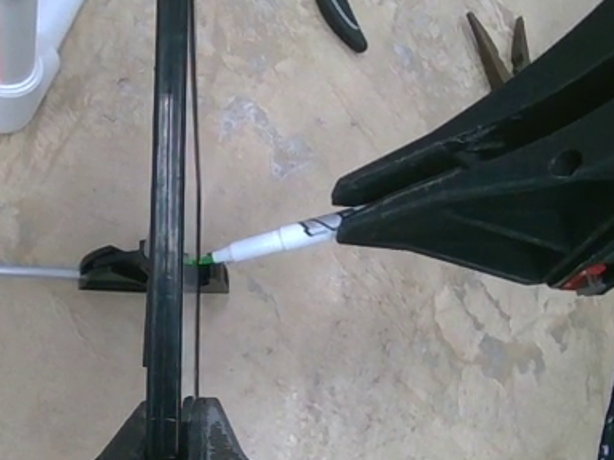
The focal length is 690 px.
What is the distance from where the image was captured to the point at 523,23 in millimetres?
509

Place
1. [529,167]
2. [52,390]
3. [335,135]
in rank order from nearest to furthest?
1. [529,167]
2. [52,390]
3. [335,135]

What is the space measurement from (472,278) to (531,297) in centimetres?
4.3

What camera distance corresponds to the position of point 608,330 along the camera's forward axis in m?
0.455

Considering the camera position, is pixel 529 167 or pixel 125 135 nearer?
pixel 529 167

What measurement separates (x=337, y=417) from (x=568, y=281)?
148 mm

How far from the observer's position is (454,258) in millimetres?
264

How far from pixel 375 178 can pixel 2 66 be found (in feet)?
0.517

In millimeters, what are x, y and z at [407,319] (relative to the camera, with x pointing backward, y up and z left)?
(-396, -51, -56)

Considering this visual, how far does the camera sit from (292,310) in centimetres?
36.9

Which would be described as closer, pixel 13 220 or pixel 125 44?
pixel 13 220

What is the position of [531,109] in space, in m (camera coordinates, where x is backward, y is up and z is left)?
(-0.234, 0.038, -0.070)

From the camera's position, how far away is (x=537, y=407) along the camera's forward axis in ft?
1.360

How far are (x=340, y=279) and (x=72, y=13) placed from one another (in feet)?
0.652

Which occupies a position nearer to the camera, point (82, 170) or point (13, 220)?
point (13, 220)

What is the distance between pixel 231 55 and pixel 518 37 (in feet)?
0.680

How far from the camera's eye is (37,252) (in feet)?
1.057

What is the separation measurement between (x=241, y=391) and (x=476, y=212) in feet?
0.519

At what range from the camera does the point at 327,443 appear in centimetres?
35.3

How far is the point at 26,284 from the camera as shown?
31.5cm

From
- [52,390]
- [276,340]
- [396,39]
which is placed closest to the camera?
[52,390]

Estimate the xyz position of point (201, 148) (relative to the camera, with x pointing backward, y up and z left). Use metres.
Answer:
(-0.376, 0.044, 0.058)

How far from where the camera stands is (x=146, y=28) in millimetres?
386
